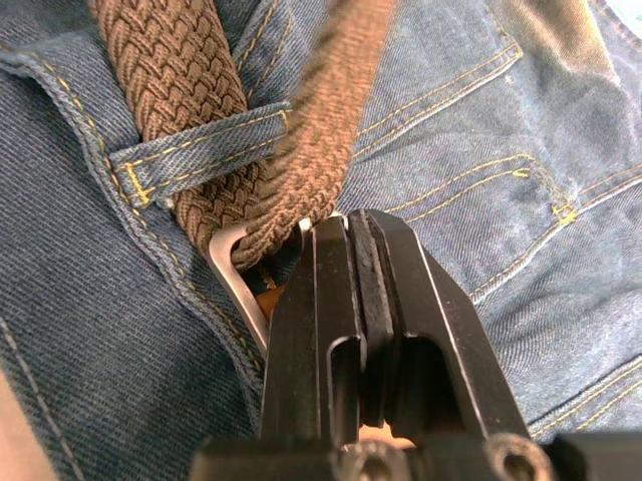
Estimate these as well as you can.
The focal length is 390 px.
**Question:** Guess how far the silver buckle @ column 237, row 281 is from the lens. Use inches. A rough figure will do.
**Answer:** 4 inches

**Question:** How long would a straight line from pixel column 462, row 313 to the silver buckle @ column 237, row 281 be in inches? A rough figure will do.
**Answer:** 2 inches

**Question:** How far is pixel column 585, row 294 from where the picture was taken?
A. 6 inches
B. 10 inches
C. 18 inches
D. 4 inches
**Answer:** A

